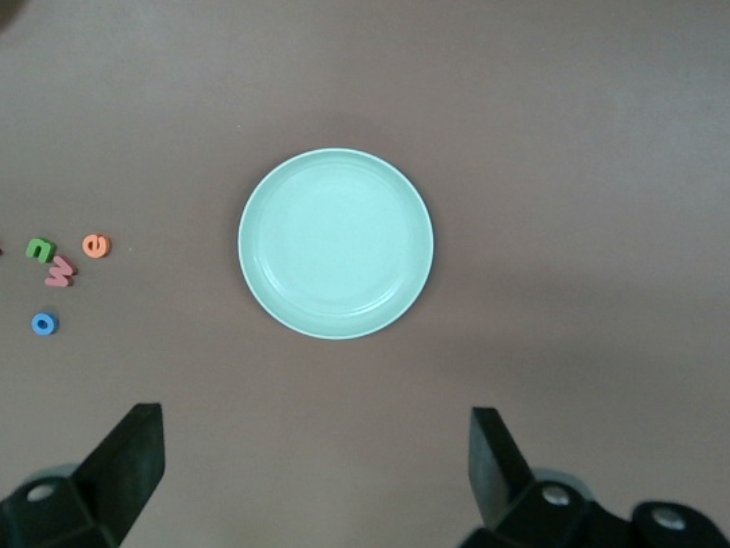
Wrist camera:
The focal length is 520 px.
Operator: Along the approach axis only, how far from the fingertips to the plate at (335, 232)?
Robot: 39.0 centimetres
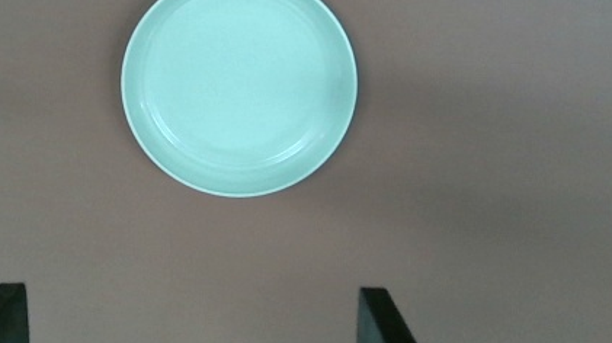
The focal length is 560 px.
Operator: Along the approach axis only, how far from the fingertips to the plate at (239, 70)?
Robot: 33.4 centimetres
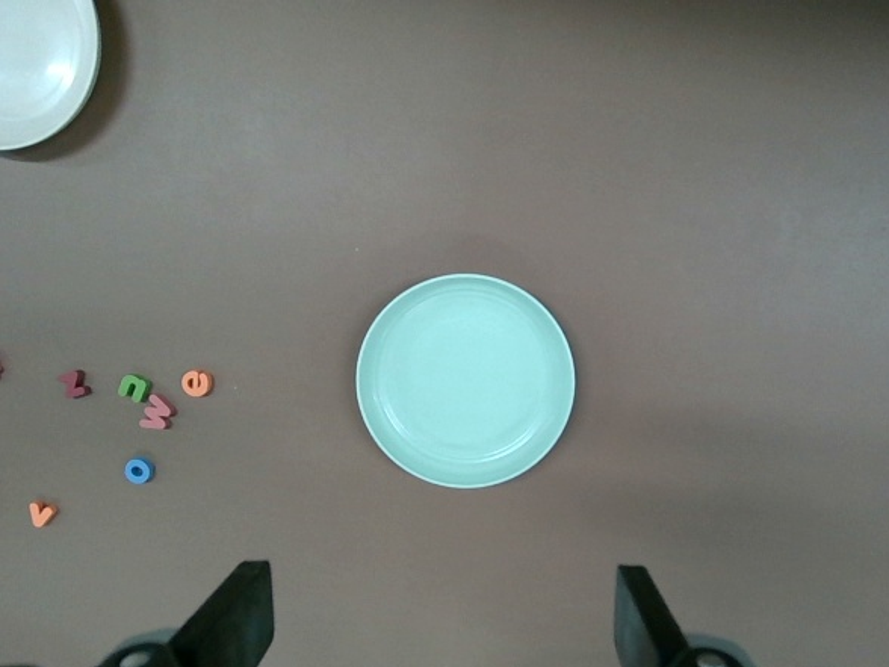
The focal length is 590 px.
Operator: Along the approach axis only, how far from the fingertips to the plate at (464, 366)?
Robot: 39.0 centimetres
